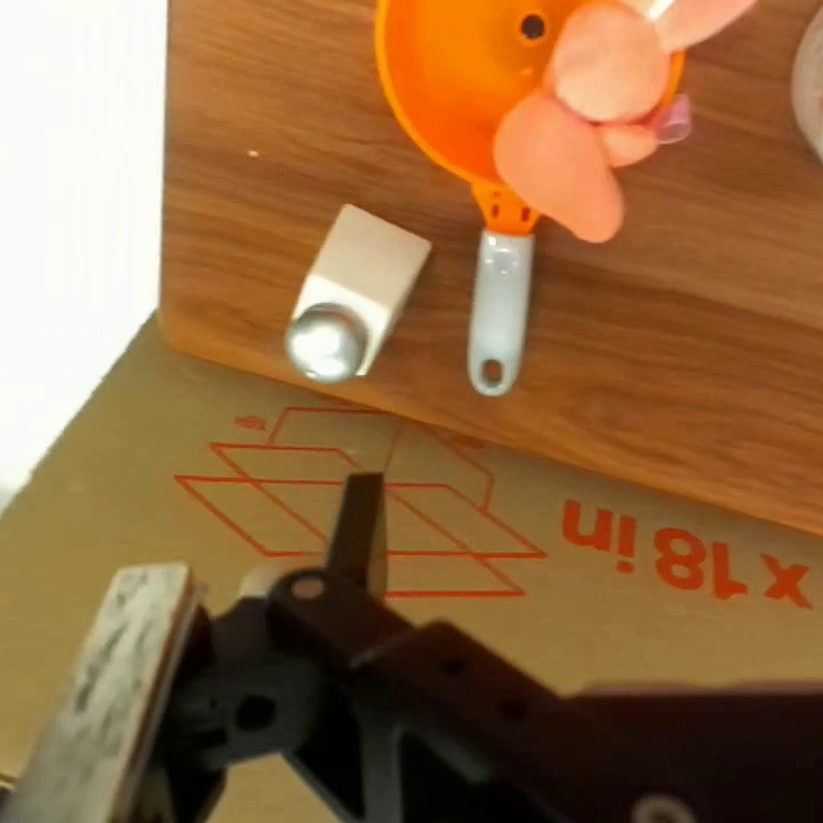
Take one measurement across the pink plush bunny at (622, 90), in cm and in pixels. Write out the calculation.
True size ≈ 4.3 cm
Edge pixels: (555, 48), (681, 128)
Size in pixels = sqrt((681 - 555)^2 + (128 - 48)^2) = 149 px
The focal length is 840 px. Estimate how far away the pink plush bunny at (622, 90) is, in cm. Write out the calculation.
Depth = focal length * true size / size in pixels = 840 * 4.3 / 149 = 24.2 cm
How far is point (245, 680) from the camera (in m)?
0.11
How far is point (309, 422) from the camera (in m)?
0.39
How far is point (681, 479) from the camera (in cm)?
35.6
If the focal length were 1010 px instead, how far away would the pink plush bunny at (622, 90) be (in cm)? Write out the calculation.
Depth = focal length * true size / size in pixels = 1010 * 4.3 / 149 = 29.1 cm
